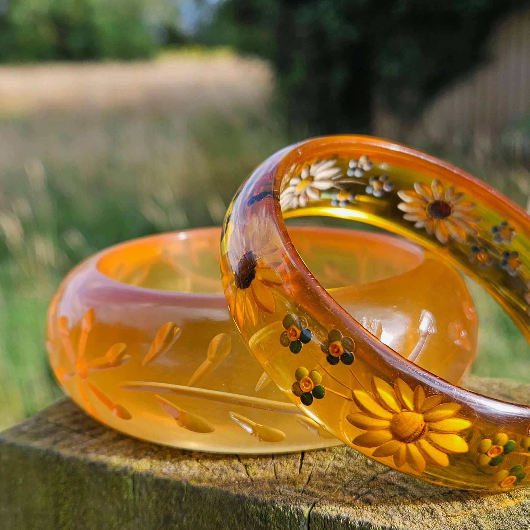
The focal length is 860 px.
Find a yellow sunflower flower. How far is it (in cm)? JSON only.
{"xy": [408, 425], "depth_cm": 14.4}
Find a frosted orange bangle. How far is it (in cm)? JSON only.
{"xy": [197, 351], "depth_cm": 16.4}
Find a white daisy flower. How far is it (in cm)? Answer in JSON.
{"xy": [310, 184], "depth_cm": 21.1}
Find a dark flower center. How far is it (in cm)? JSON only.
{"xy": [245, 270], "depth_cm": 15.6}
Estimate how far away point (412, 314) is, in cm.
16.9
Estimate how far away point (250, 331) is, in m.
0.154
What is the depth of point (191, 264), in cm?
23.5
